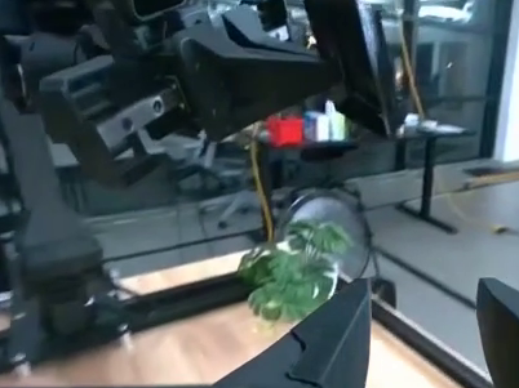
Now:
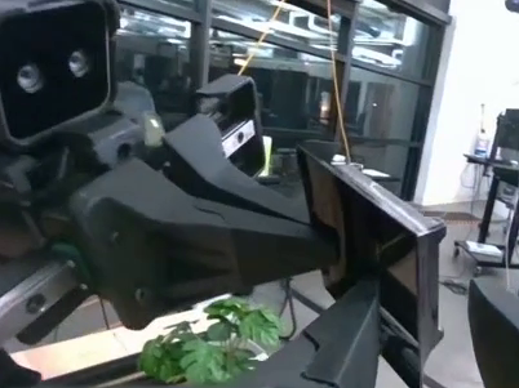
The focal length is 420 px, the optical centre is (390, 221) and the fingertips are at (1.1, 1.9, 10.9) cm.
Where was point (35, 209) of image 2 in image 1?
[151, 55]
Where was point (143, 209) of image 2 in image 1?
[214, 48]
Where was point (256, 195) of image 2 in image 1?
[281, 46]
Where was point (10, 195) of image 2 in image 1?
[138, 50]
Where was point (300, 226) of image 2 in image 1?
[311, 57]
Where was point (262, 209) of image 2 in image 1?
[286, 51]
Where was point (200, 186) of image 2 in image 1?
[247, 43]
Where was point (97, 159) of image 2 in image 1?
[184, 24]
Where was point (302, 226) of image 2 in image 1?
[313, 57]
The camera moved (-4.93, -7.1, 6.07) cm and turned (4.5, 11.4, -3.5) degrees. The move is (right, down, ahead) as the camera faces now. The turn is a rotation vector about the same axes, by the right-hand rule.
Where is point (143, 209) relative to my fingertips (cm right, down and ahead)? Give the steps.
Same point in image 1: (214, 48)
Lens distortion: small
Corrected for the turn = (214, 48) rotated by (-4.5, -11.4, 3.5) degrees = (124, 55)
Parallax in y = 55 - 209 = -154 px
Pixels from centre = 55 - 221 = -166 px
Depth = (focal length * move down - pixels from centre * move ahead) / parallax = (420 * (-7.1) - (-166) * 6.07) / (-154) = (-2982 - (-1007.62)) / (-154) = -1974.38 / (-154) = 12.8 cm
Right of the camera = (x - centre x) * depth / focal length = (143 - 390) * 12.8 / 420 = -7.5 cm
Down from the camera = (y - centre y) * depth / focal length = (209 - 221) * 12.8 / 420 = -0.4 cm
Offset = (right, down, depth) - fingertips = (-7.5, -0.4, 12.8) - (1.1, 1.9, 10.9) = (-8.6, -2.3, 1.9) cm
Between the fingers? no
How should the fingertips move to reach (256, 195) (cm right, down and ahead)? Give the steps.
Same point in image 1: (281, 46)
Lens distortion: small
Corrected for the turn = (281, 46) rotated by (-4.5, -11.4, 3.5) degrees = (201, 64)
Parallax in y = 64 - 195 = -131 px
Pixels from centre = 64 - 221 = -157 px
Depth = (focal length * move down - pixels from centre * move ahead) / parallax = (420 * (-7.1) - (-157) * 6.07) / (-131) = (-2982 - (-952.99)) / (-131) = -2029.01 / (-131) = 15.5 cm
Right of the camera = (x - centre x) * depth / focal length = (256 - 390) * 15.5 / 420 = -4.9 cm
Down from the camera = (y - centre y) * depth / focal length = (195 - 221) * 15.5 / 420 = -1.0 cm
Offset = (right, down, depth) - fingertips = (-4.9, -1.0, 15.5) - (1.1, 1.9, 10.9) = (-6.0, -2.9, 4.6) cm
Between the fingers? no
